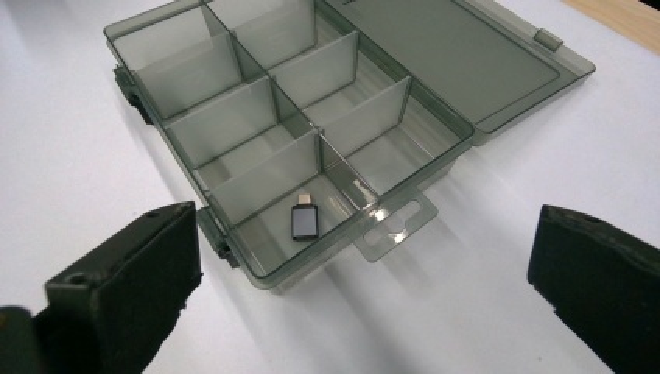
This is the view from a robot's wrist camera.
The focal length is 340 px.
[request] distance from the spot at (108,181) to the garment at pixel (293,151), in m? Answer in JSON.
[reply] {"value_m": null}
[request] How far into the scene is the small black adapter, counting from the camera, in m? Answer in JSON.
[reply] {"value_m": 0.184}
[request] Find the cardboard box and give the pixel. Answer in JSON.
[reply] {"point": null}
